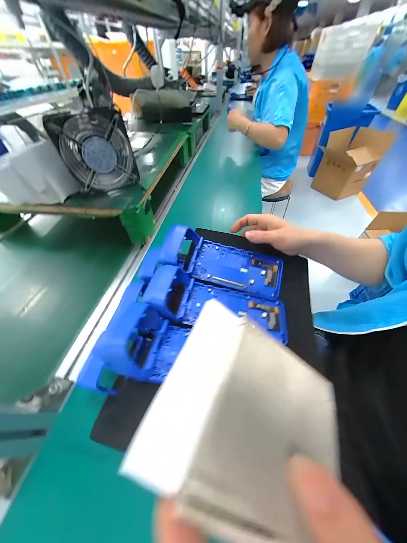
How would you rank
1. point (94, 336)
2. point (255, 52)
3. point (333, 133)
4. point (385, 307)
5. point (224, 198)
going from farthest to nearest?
point (333, 133) > point (224, 198) > point (255, 52) > point (94, 336) > point (385, 307)

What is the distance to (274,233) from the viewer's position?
30.8 centimetres

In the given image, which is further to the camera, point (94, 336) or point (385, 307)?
point (94, 336)

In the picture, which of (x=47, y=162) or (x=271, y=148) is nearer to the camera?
(x=47, y=162)

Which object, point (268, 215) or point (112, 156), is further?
point (112, 156)

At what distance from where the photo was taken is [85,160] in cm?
39.2

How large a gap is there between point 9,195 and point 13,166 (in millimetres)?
73

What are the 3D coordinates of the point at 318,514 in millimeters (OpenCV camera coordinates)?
(50, 106, 77)

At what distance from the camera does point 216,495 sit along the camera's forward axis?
76 mm

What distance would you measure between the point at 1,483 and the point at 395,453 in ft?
1.55

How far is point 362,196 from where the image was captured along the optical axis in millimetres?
2055

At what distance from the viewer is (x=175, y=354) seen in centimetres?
22.6

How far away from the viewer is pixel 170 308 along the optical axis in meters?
0.33

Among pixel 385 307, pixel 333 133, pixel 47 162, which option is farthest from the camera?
pixel 333 133

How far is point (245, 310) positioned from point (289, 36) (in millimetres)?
1406

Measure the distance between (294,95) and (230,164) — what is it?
0.37m

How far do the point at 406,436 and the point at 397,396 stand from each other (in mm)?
47

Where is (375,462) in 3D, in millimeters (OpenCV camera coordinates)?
(214, 237, 219)

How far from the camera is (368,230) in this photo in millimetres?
1271

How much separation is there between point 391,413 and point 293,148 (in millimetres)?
1121

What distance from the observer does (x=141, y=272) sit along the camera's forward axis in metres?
0.35

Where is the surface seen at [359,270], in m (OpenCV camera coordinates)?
(0.315, -0.002, 0.356)

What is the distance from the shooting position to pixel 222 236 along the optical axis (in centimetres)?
37.4
